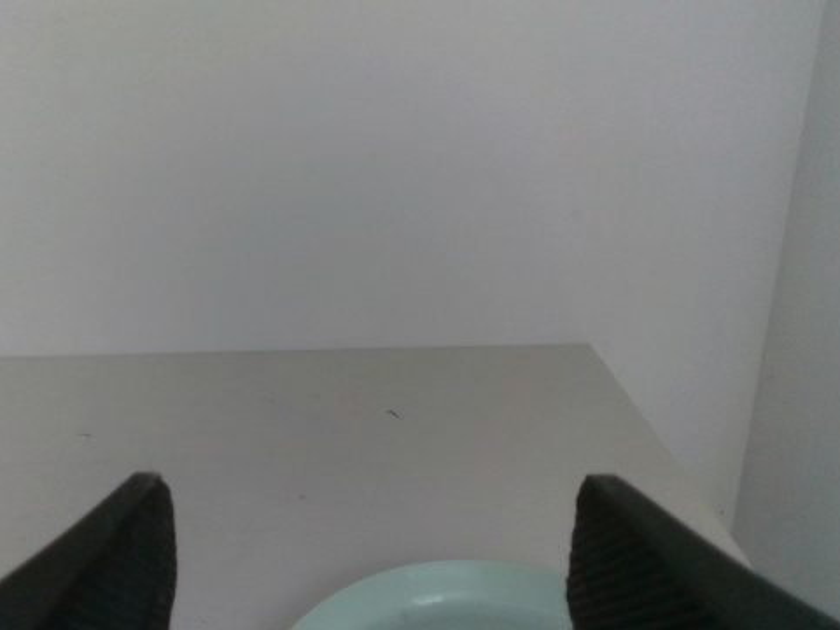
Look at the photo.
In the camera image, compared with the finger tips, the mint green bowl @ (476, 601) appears lower.
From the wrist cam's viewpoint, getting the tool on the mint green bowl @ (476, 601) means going down.
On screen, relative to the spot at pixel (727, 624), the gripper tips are higher.
